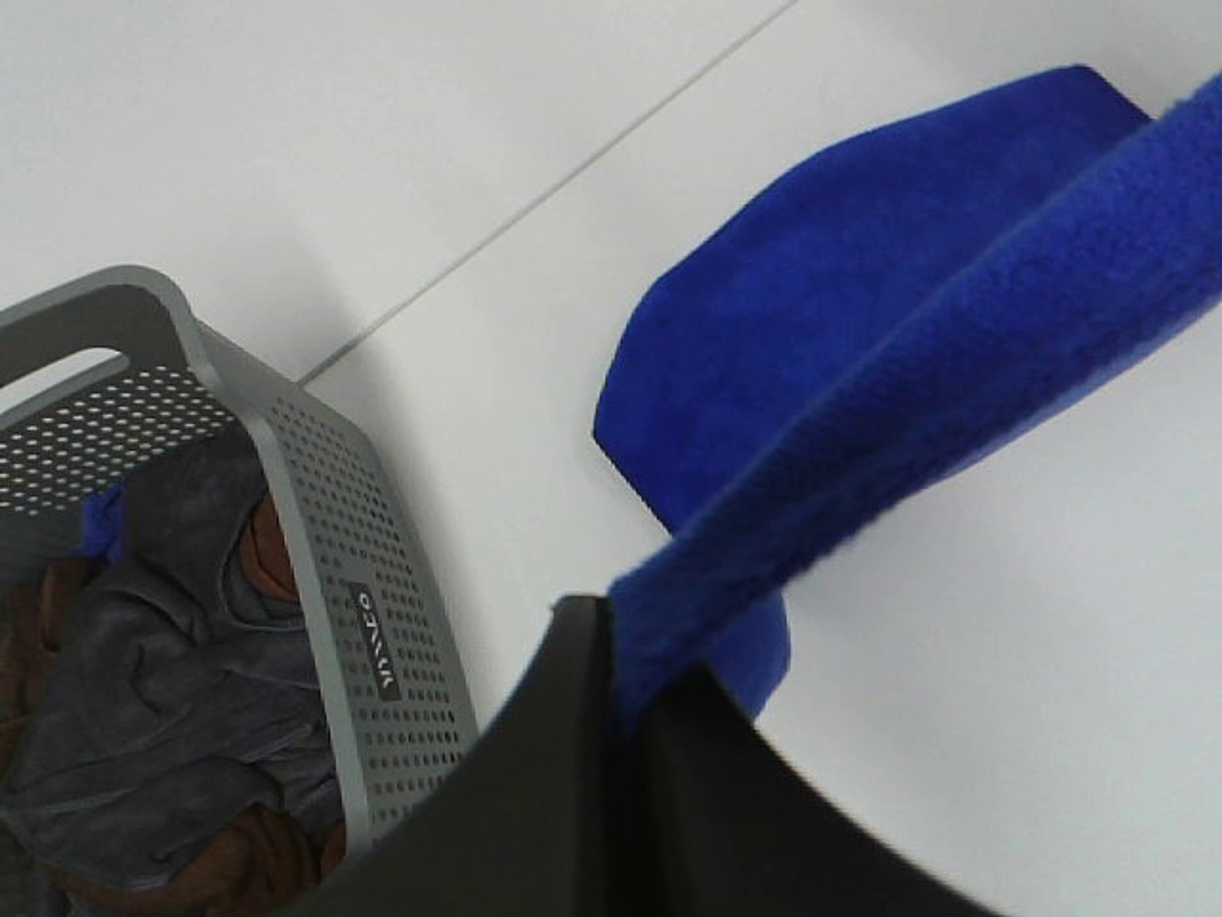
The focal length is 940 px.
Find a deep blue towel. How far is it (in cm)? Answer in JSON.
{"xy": [804, 281], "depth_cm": 50.1}
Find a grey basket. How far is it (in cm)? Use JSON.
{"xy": [176, 381], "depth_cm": 50.9}
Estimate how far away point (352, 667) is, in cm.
39.7
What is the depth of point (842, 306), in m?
0.488
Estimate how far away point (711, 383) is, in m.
0.506
